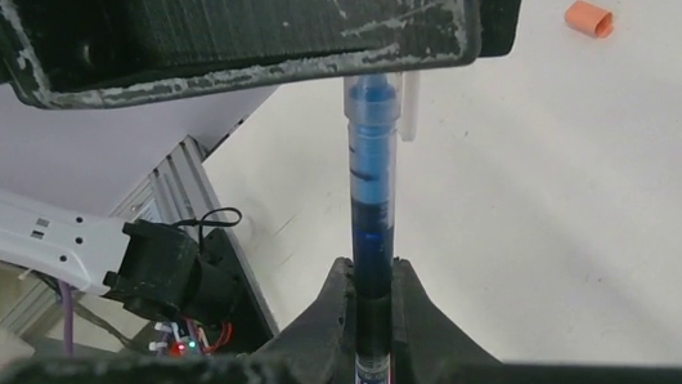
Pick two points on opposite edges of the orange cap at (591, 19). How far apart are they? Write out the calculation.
Real span ~ 4.7 cm
Edge pixels: (566, 10), (613, 28)
Span in pixels = sqrt((613 - 566)**2 + (28 - 10)**2) = 50 px
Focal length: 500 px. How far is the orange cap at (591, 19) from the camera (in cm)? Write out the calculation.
Depth = focal length * real span / span in pixels = 500 * 4.7 / 50 = 47.0 cm
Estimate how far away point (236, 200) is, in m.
0.632
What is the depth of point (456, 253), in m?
0.444
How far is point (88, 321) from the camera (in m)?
0.694
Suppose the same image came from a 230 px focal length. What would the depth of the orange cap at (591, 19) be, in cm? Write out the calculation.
Depth = focal length * real span / span in pixels = 230 * 4.7 / 50 = 21.6 cm
